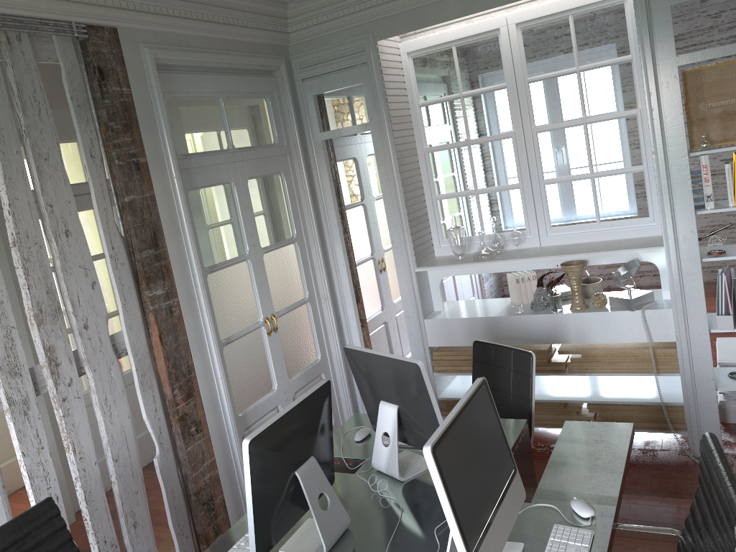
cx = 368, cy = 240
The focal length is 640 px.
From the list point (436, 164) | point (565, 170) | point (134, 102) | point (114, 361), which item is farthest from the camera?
point (436, 164)

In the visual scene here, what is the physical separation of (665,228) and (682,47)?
3.95m

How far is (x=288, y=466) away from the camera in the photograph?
2.04 m

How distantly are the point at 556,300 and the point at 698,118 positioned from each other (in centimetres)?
126

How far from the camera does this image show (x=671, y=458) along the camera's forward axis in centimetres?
359

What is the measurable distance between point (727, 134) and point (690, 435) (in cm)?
166

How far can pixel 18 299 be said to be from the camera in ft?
13.3

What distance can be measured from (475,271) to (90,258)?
236 centimetres

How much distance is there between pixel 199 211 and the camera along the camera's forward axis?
345 centimetres

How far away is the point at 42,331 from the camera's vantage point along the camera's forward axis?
257 centimetres

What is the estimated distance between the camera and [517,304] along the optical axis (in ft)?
13.5

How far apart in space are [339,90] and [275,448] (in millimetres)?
2748

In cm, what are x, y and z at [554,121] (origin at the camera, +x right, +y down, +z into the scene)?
(115, -73, 391)

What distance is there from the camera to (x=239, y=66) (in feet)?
12.4

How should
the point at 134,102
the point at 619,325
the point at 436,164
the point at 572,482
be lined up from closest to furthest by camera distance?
1. the point at 572,482
2. the point at 134,102
3. the point at 619,325
4. the point at 436,164

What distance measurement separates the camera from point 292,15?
407cm

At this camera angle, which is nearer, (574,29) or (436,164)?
(574,29)

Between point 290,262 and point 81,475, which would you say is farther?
point 290,262

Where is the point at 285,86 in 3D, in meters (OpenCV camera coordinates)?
(-0.54, -1.01, 4.16)

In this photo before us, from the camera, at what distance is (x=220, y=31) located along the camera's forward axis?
356cm

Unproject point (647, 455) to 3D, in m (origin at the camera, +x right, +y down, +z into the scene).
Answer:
(1.61, 1.24, 3.67)

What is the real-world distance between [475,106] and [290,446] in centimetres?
274

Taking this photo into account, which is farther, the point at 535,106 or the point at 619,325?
the point at 535,106
